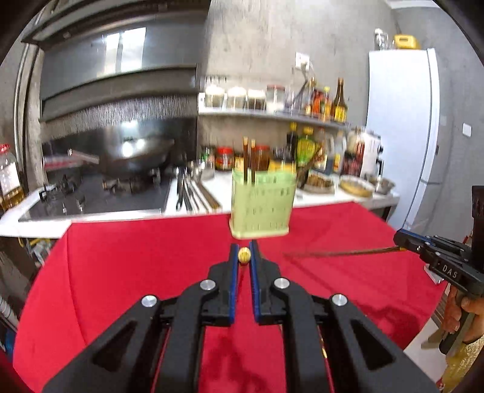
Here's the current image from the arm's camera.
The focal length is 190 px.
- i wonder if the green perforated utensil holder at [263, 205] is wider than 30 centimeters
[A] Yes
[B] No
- [B]
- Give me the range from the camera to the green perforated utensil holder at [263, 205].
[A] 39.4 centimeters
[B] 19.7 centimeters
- [A]
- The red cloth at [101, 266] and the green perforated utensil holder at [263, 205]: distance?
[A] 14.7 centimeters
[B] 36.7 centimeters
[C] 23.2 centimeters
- [B]
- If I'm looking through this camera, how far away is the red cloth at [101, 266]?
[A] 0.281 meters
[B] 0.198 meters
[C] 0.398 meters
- [A]
